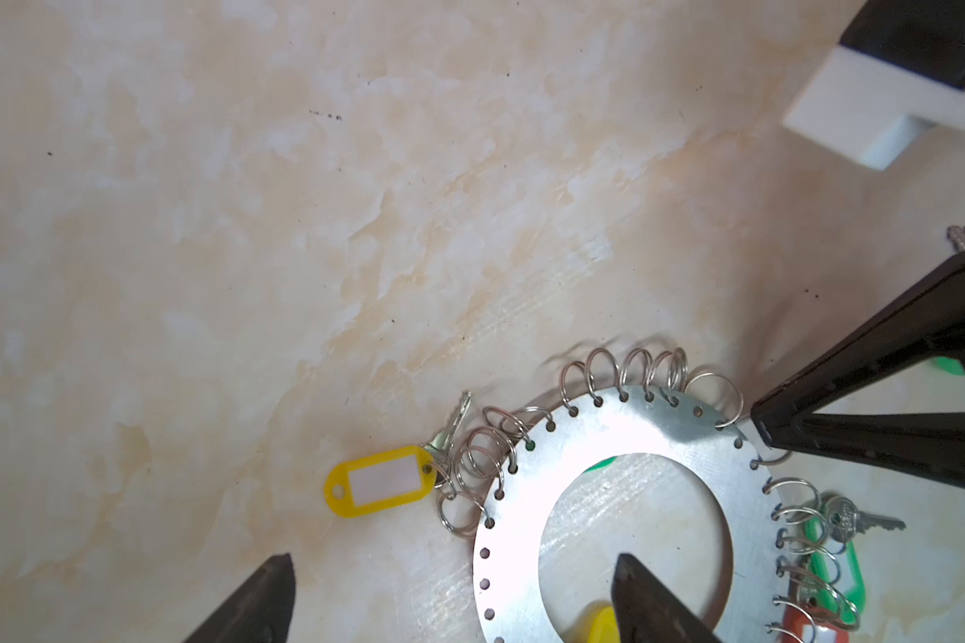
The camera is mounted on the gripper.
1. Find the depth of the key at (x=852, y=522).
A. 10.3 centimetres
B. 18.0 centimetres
B
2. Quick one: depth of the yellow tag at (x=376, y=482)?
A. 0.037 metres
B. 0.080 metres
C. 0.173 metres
C
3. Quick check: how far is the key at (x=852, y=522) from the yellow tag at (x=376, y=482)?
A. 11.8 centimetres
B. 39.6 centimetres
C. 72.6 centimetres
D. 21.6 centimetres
D
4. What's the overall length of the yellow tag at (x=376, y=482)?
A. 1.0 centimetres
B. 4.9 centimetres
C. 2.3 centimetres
B
